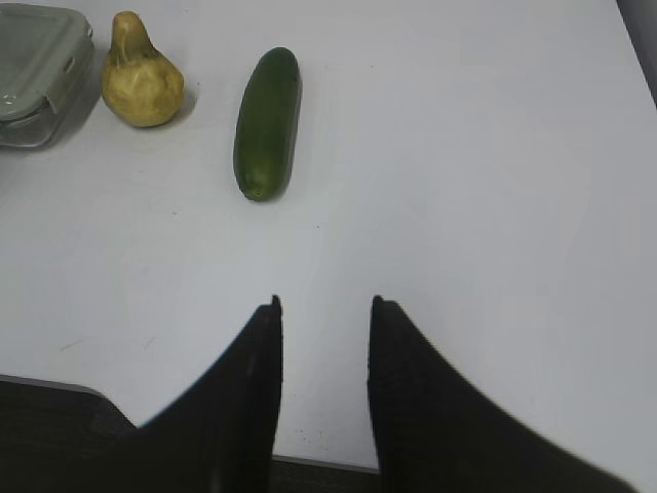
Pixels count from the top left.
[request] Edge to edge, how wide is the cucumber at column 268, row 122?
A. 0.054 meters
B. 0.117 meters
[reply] A
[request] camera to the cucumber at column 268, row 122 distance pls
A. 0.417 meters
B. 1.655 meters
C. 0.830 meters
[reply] A
